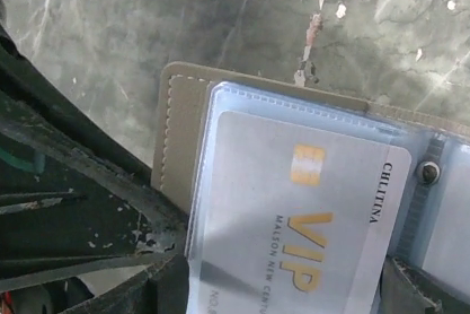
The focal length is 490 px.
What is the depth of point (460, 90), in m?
0.134
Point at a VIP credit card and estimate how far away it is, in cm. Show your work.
Location: (301, 185)
Opposite edges: (191, 227), (378, 277)
Span in the image = √((378 - 191)² + (277 - 227)²) = 194 px
Physical span ≈ 5.5 cm
Distance from the camera = focal length · physical span / span in the image = 490 · 5.5 / 194 = 13.9 cm
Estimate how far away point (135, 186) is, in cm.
14.2
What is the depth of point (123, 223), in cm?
14.6
